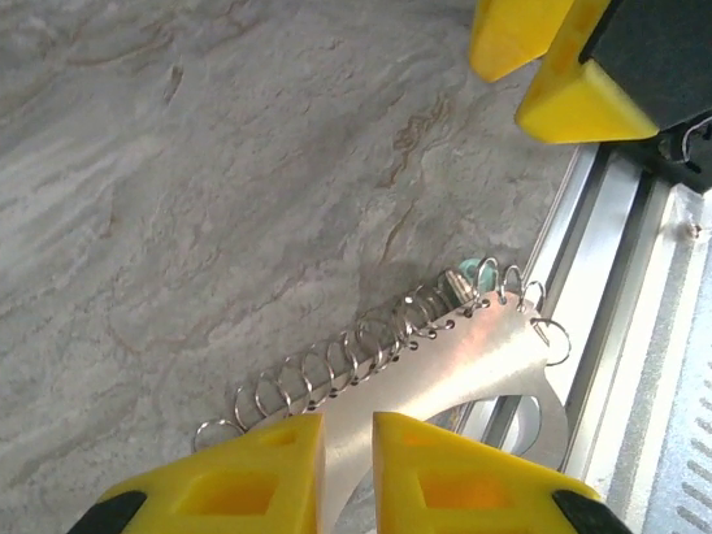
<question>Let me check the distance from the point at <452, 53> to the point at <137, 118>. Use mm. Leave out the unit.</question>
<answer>182</answer>
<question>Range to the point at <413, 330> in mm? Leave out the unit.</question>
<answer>226</answer>
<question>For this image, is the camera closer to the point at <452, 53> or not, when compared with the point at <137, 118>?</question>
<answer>No</answer>
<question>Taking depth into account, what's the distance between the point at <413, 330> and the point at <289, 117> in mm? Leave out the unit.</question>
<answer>122</answer>
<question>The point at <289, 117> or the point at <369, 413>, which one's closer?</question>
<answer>point at <369, 413></answer>
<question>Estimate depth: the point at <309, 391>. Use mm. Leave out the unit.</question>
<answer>207</answer>
